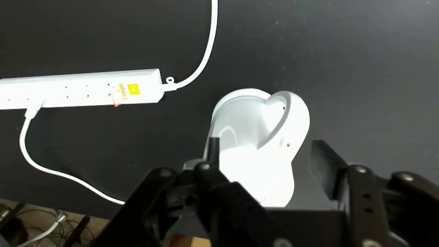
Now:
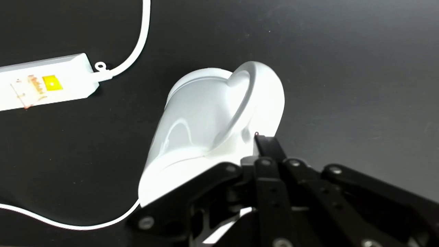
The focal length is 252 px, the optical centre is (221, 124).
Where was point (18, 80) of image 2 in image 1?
[108, 84]
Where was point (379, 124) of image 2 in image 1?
[386, 147]
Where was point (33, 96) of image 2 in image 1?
[119, 97]
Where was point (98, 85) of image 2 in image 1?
[163, 93]
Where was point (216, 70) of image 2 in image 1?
[257, 91]
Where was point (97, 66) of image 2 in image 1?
[168, 79]
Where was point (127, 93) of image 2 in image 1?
[184, 100]
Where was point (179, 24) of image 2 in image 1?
[233, 54]
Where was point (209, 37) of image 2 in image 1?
[254, 66]
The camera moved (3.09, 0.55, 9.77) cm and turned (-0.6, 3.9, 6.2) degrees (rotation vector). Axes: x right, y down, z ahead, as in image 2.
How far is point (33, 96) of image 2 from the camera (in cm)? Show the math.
Match in image 1: (119, 97)
Lens distortion: small
Corrected for the turn = (119, 97) rotated by (0.6, -3.9, -6.2) degrees = (96, 106)
Shift in x = 96 - 33 = 63 px
Pixels from centre = 96 - 221 = -125 px
Depth = (focal length * move right - pixels from centre * move ahead) / shift = (252 * 3.09 - (-125) * 9.77) / 63 = (778.68 - (-1221.25)) / 63 = 1999.93 / 63 = 31.7 cm
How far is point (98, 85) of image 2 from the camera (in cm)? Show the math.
Match in image 1: (163, 93)
Lens distortion: small
Corrected for the turn = (163, 93) rotated by (0.6, -3.9, -6.2) degrees = (141, 97)
Shift in x = 141 - 98 = 43 px
Pixels from centre = 141 - 221 = -80 px
Depth = (focal length * move right - pixels from centre * move ahead) / shift = (252 * 3.09 - (-80) * 9.77) / 43 = (778.68 - (-781.6)) / 43 = 1560.28 / 43 = 36.3 cm
